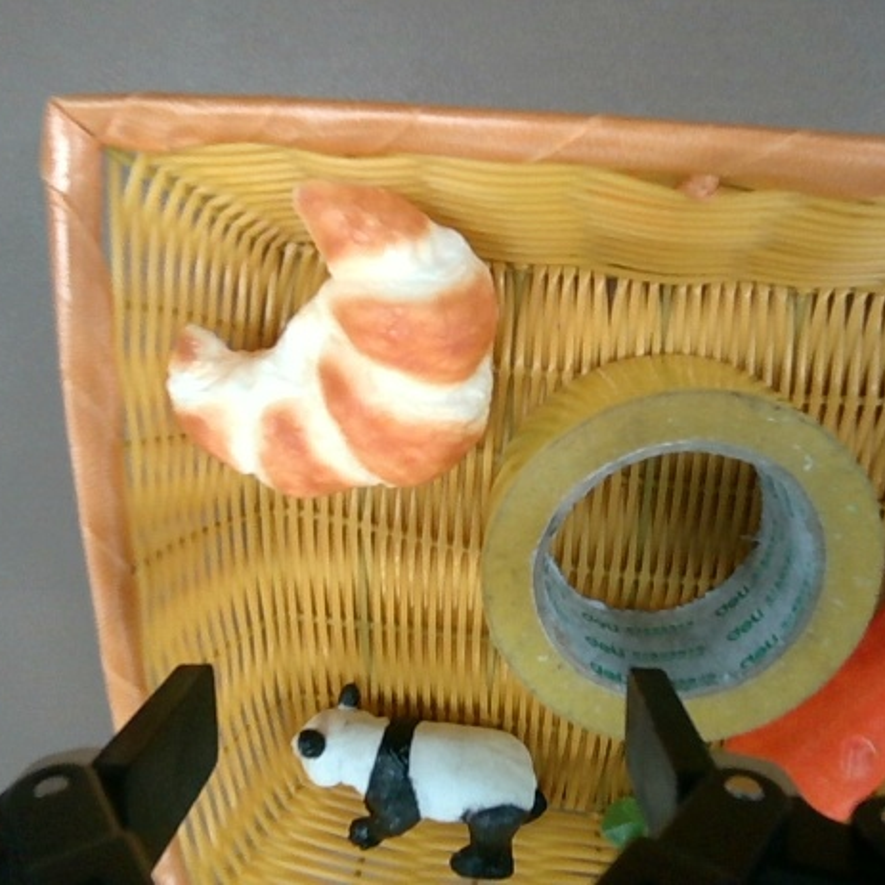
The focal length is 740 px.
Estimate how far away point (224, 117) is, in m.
0.177
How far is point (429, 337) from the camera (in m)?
0.195
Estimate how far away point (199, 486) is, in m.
0.241
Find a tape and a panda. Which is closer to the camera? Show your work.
Tape: pixel (509, 562), depth ≈ 21.3 cm
Panda: pixel (423, 769), depth ≈ 25.9 cm
Depths: 21.3 < 25.9
Closer to the camera: tape
